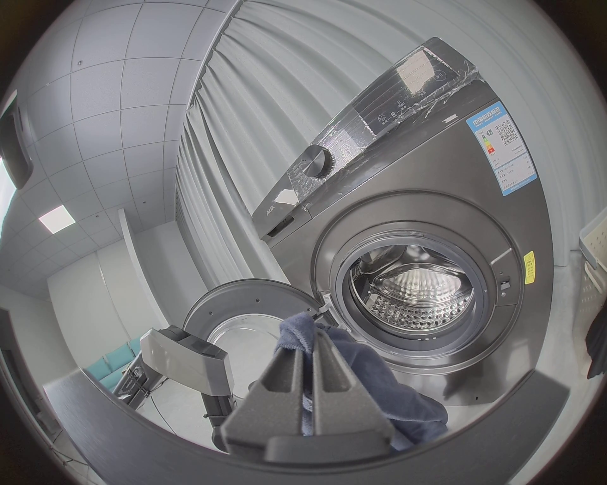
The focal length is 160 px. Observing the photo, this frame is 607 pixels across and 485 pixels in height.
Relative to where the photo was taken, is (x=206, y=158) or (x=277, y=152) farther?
(x=206, y=158)

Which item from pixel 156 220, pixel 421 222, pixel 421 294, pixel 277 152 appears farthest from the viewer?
pixel 156 220

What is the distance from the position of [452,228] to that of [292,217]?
0.316 metres

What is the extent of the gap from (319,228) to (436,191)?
0.741ft

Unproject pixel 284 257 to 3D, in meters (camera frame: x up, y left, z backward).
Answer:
(-0.042, 0.057, -0.472)

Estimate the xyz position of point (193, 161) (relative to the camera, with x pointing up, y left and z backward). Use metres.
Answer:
(0.962, 1.305, -1.610)

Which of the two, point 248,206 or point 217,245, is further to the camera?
point 217,245

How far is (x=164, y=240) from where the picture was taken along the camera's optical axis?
3356 millimetres

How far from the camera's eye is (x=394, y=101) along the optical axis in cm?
17.0

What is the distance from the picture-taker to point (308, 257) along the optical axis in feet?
1.334

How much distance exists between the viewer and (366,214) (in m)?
0.284

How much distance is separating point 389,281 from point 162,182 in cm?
384.4

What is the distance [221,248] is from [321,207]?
1.757 metres

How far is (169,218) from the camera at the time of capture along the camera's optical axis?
3.590 m

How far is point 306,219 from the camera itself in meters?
0.361

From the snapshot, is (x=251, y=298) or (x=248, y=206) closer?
(x=251, y=298)

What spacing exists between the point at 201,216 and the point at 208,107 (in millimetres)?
1298

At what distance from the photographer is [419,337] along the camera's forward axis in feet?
1.134

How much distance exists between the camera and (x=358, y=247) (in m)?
0.311

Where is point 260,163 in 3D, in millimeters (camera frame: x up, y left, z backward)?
(574, 319, -1110)

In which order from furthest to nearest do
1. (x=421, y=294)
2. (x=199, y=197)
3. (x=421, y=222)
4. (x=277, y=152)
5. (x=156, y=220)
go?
(x=156, y=220) > (x=199, y=197) > (x=277, y=152) > (x=421, y=294) > (x=421, y=222)

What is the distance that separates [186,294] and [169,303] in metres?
0.434

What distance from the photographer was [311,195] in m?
0.323
